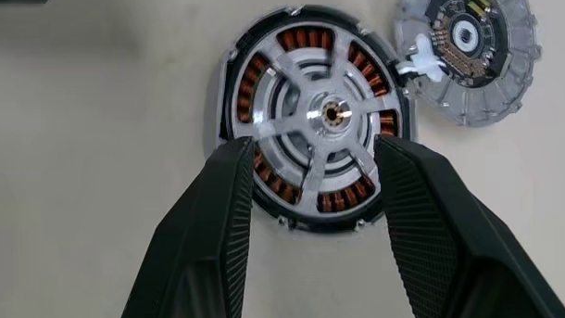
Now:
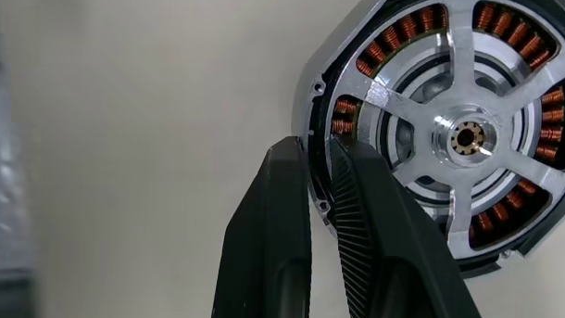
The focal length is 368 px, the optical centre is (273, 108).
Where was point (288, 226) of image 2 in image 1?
on the gripper
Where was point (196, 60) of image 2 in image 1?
[7, 197]
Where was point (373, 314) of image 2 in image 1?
on the gripper
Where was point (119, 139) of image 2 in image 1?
out of view
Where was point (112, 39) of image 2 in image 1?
out of view
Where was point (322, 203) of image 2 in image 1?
on the gripper
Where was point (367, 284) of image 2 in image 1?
on the gripper
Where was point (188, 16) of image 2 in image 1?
out of view
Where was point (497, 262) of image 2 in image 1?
on the gripper
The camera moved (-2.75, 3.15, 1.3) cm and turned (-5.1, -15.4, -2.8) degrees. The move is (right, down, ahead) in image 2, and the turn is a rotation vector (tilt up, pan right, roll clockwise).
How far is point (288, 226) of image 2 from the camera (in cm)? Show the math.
In image 1: it moves with the camera, so can't triangulate
Depth ≈ 6.2 cm
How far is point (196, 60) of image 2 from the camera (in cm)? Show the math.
In image 1: (7, 197)
Lens distortion: small
With the camera's turn undone = (7, 197) rotated by (5.1, 15.4, 2.8) degrees = (136, 144)
Parallax in y = 144 - 60 = 84 px
Pixels from centre = 144 - 108 = 36 px
Depth = (focal length × move down - pixels from centre × move ahead) / parallax = (368 × 3.15 - 36 × 1.3) / 84 = (1159.2 - 46.8) / 84 = 1112.4 / 84 = 13.2 cm
